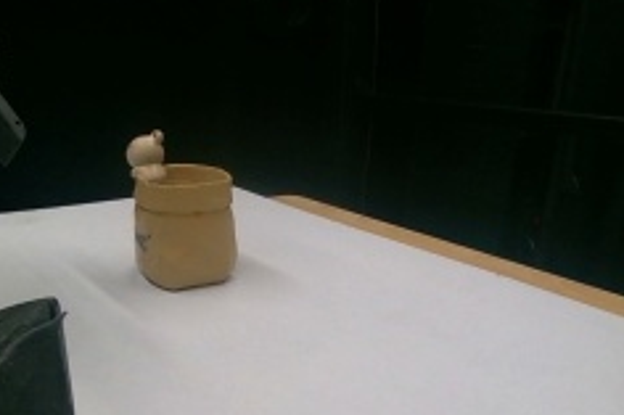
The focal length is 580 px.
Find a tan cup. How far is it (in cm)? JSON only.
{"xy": [183, 202], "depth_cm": 38.8}
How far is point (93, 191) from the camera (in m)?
1.02
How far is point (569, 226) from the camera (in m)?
1.59
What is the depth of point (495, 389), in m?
0.30
